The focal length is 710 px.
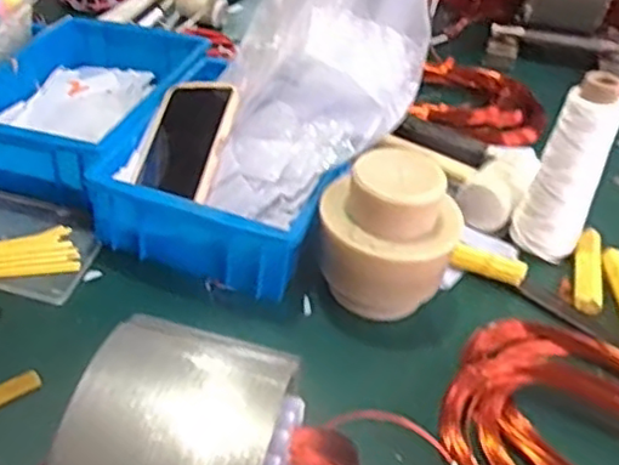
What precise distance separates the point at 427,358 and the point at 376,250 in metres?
0.12

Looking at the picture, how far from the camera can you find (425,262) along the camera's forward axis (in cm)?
57.6

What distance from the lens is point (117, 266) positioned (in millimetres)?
636

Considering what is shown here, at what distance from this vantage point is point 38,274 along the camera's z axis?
2.036 ft

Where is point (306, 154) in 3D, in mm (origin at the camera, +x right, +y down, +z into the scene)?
(-6, -70, 639)

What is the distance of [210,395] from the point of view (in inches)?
13.62

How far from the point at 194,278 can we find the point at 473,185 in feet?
0.95

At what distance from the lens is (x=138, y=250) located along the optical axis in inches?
25.08

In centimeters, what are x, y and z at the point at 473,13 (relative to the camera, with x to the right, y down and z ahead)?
(22.2, -30.8, 103.2)

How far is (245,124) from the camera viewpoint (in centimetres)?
67.0

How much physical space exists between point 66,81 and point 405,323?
496 mm

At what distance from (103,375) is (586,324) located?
466 mm

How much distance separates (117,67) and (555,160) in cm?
51.0

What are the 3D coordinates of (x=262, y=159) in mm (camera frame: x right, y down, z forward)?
(-47, -68, 654)

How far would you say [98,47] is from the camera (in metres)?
0.87

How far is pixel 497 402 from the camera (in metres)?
0.56

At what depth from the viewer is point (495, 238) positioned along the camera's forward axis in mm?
740

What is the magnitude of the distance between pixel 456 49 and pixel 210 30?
0.36 metres
